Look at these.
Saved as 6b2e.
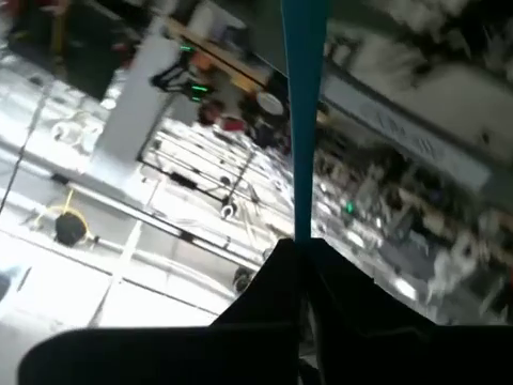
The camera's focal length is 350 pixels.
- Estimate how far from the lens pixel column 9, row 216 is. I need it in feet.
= 11
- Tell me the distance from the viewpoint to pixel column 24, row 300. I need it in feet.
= 11
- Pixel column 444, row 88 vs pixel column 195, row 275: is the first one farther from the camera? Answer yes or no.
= No
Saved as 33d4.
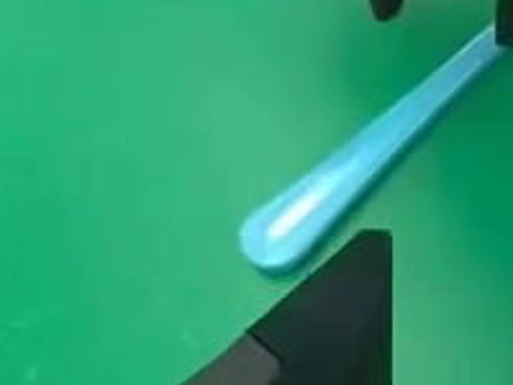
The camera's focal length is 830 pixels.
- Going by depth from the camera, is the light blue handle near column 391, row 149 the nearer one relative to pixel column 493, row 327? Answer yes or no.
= No
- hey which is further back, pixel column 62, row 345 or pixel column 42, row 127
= pixel column 42, row 127
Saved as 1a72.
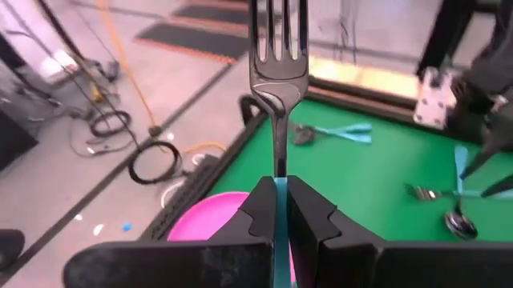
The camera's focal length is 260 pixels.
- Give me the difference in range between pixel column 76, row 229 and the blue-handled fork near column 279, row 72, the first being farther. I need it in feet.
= 4
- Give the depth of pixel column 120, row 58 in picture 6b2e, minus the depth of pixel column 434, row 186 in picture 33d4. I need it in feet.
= 7
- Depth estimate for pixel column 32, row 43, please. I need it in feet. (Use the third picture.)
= 8
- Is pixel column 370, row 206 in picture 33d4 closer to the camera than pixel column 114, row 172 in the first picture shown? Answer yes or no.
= Yes
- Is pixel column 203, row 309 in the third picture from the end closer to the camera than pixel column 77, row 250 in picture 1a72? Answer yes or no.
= No
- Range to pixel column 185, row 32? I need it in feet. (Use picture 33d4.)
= 1
